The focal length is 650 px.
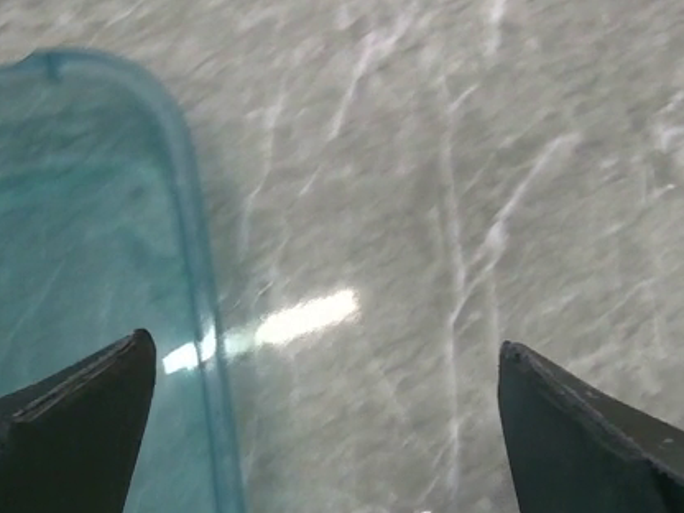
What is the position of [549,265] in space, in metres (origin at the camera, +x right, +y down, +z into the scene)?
(0.138, 0.006, 0.424)

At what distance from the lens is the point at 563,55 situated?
45.1cm

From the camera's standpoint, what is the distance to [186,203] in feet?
1.46

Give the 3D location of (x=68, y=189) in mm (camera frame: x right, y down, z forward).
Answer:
(-191, -46, 452)

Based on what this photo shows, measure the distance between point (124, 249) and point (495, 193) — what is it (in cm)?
25.6

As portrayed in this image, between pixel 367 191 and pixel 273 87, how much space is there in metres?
0.10

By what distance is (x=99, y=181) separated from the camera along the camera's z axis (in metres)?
0.45

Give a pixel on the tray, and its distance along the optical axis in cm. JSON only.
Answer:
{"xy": [201, 290], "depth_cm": 43.4}

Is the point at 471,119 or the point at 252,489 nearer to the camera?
the point at 252,489

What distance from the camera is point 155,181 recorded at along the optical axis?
0.45 m

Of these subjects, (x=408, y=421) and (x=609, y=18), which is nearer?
(x=408, y=421)

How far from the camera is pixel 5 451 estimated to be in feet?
0.28

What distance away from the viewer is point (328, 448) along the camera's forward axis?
0.41m

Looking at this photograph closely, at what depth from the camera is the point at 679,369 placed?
40.7 centimetres

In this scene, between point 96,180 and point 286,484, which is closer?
point 286,484

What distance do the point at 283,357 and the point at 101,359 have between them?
0.991ft

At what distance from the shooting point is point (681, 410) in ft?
1.32

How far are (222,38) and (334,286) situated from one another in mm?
198
